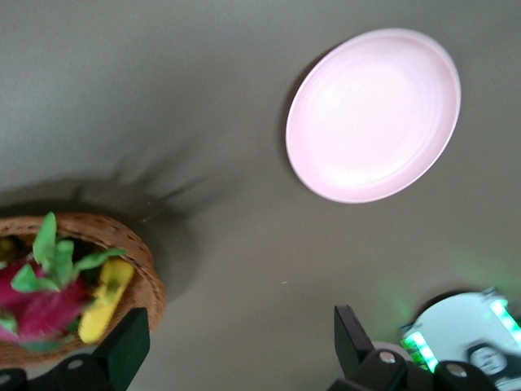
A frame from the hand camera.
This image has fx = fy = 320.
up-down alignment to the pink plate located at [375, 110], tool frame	0.14m up
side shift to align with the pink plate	0.14m to the right
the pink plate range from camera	0.36m
